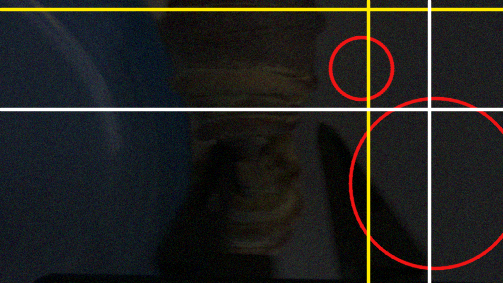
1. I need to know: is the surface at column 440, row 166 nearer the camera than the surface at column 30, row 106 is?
no
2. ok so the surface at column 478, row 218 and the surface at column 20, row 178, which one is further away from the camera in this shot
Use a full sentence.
Between the surface at column 478, row 218 and the surface at column 20, row 178, the one lying at greater depth is the surface at column 478, row 218.
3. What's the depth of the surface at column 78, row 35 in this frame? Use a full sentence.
From where the picture was taken, the surface at column 78, row 35 is about 0.119 metres away.
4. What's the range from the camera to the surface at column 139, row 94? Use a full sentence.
The camera sees the surface at column 139, row 94 at a depth of 0.134 metres.
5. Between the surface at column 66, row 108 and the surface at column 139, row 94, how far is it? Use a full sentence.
The actual distance between the surface at column 139, row 94 and the surface at column 66, row 108 is close to 0.033 metres.
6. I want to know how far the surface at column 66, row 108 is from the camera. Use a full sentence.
Seen from the camera, the surface at column 66, row 108 lies at a depth of 0.119 metres.
